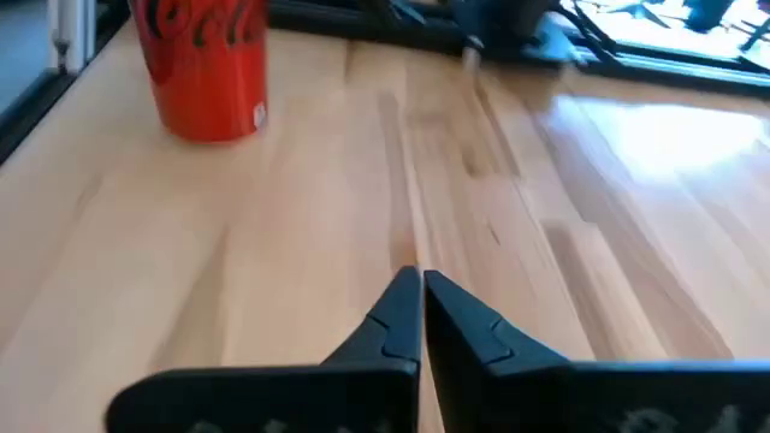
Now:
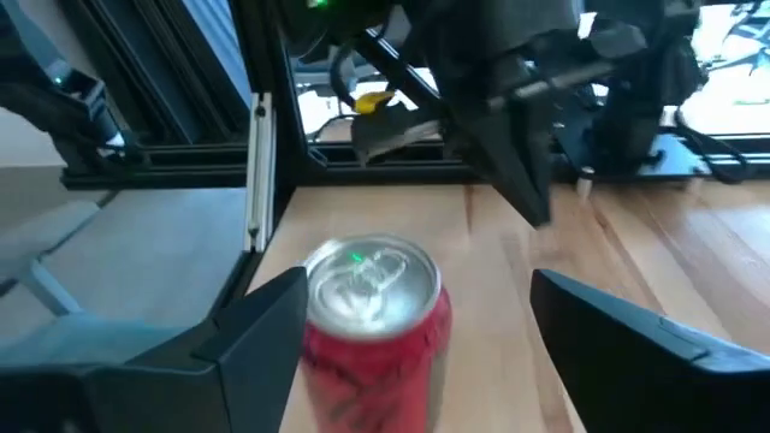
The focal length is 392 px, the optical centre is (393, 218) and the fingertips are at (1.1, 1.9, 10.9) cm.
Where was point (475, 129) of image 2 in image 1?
out of view
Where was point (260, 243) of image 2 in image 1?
[73, 62]
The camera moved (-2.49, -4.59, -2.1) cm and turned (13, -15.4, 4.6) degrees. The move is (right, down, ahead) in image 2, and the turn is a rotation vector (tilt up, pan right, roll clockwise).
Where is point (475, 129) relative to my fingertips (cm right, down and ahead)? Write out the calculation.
Match in image 1: out of view, so can't triangulate
Depth by eye ≈ 22.8 cm
Right of the camera = (x - centre x) × depth / focal length = (475 - 393) × 22.8 / 392 = 4.8 cm
Down from the camera = (y - centre y) × depth / focal length = (129 - 218) × 22.8 / 392 = -5.2 cm
From the fingertips = (right, down, depth) - fingertips = (4.8, -5.2, 22.8) - (1.1, 1.9, 10.9) = (3.7, -7.1, 11.9) cm
Would the fingertips close on that exact spot? no
